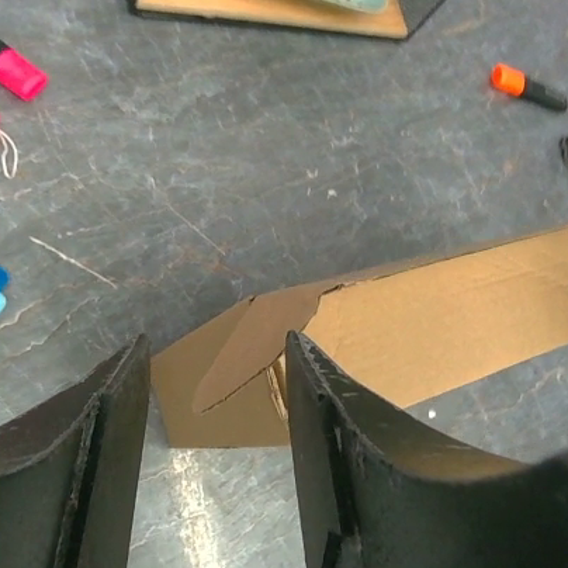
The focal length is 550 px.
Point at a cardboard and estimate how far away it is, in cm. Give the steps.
Position in the image: (419, 328)
Opposite edges: (400, 263), (436, 394)
Size in pixels = √((436 − 400)² + (394 − 263)²) = 136 px
Real size ≈ 6.0 cm
Distance from the camera = focal length × real size ÷ size in pixels = 550 × 6.0 ÷ 136 = 24.3 cm
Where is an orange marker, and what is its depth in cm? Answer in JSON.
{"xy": [506, 79], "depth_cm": 59.8}
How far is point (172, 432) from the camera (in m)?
0.36
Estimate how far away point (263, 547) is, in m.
0.37
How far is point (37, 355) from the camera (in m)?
0.36
